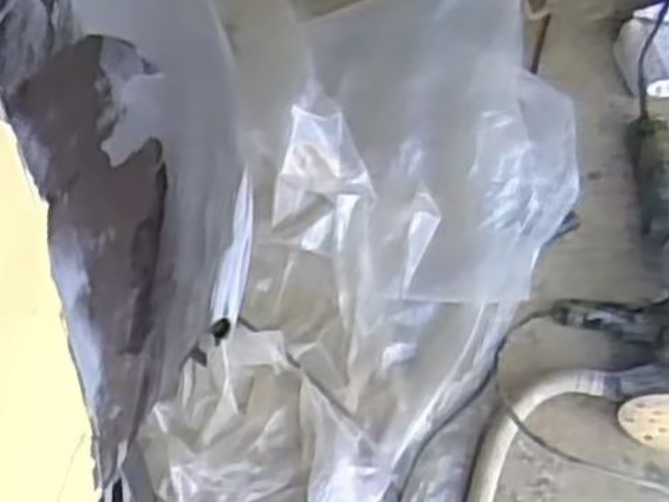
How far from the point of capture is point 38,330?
1.668ft

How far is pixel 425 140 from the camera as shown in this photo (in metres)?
1.385

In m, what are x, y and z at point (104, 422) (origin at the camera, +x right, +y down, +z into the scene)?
(-0.140, 0.104, 0.588)

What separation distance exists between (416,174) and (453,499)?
0.444m

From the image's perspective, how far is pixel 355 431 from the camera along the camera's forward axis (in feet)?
4.216

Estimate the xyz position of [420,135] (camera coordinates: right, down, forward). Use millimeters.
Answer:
(117, -156, 1391)

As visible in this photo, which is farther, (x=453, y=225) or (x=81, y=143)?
(x=453, y=225)

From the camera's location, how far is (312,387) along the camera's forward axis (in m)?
1.305

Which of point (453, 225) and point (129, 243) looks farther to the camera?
point (453, 225)

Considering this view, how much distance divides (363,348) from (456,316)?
0.434 ft

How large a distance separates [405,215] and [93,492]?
0.852 m

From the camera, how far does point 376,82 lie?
1.464 meters

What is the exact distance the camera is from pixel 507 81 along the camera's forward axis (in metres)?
1.426

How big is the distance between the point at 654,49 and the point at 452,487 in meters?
0.712

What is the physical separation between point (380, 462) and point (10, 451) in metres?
0.837

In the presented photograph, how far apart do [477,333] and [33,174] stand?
91.7 cm

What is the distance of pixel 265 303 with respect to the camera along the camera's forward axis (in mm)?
1399

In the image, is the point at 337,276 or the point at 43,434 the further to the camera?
the point at 337,276

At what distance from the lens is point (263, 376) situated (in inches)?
52.19

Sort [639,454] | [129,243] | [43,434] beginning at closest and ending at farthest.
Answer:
[43,434] < [129,243] < [639,454]

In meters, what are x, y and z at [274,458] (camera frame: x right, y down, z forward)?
(-0.080, 0.278, 1.305)

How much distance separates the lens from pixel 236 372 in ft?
4.228

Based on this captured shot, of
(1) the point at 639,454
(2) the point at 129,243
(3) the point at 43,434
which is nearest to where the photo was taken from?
(3) the point at 43,434
